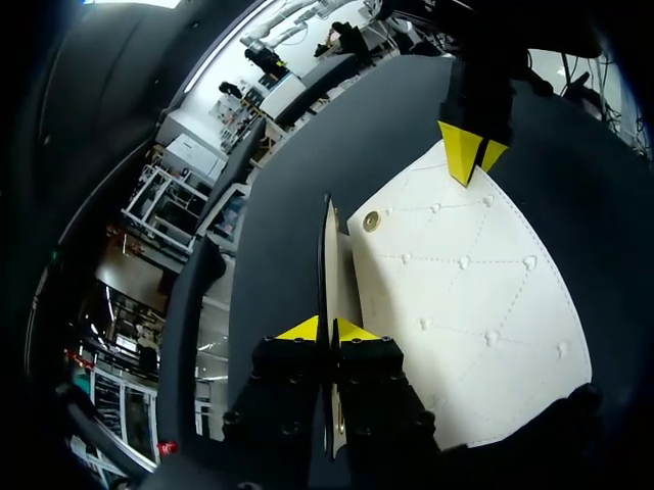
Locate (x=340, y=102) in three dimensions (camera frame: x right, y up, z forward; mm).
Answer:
(42, 418, 548)

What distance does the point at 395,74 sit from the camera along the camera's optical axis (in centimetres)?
40.9

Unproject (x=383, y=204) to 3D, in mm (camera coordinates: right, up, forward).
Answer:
(48, 32, 175)

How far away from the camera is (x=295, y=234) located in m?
0.362

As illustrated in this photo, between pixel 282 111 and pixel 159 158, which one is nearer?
pixel 282 111

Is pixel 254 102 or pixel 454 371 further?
pixel 254 102

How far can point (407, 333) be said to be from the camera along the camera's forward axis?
11.3 cm

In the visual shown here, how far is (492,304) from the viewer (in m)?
0.082

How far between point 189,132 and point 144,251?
3.761 metres

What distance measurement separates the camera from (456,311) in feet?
0.315

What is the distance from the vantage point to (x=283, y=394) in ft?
0.198

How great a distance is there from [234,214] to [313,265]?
4.033m

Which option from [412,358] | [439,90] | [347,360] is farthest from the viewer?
[439,90]

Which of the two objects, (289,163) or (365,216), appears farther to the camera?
(289,163)

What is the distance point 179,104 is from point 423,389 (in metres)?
6.944

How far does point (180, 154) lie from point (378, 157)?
5.351 metres

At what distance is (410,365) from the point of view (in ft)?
0.330

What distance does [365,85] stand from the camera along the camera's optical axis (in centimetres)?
49.9

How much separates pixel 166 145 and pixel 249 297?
6.072 m

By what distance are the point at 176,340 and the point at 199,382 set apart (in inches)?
69.05

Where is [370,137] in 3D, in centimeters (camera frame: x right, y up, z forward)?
(7.7, 18.5, 34.3)

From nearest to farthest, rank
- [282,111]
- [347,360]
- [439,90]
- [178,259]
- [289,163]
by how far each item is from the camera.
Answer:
[347,360] < [439,90] < [289,163] < [282,111] < [178,259]

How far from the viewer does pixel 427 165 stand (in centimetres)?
15.5
